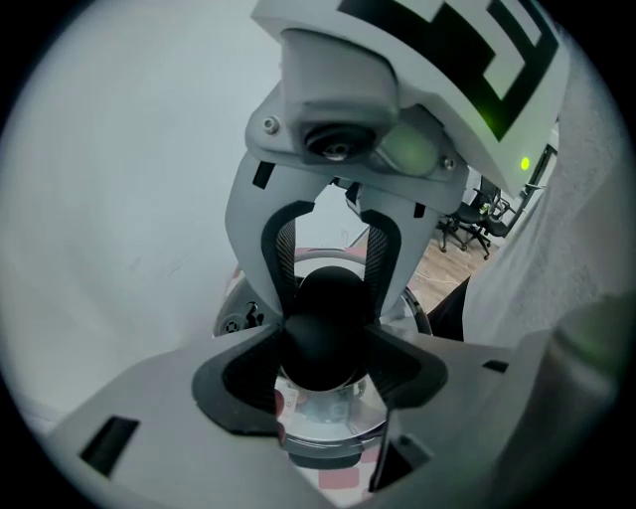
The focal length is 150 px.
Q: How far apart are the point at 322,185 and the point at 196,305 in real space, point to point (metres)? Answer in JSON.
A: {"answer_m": 0.539}
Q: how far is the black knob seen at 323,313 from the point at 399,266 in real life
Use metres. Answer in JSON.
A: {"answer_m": 0.062}
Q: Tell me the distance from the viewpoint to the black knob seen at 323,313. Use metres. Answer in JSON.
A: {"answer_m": 0.090}
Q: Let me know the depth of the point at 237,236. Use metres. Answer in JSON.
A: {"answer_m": 0.089}
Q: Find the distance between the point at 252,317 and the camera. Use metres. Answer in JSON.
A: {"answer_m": 0.110}
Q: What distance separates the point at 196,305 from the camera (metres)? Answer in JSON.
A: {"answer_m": 0.382}
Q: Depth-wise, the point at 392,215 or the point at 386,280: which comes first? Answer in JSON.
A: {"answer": "point at 392,215"}
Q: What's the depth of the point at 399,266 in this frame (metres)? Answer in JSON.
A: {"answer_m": 0.099}
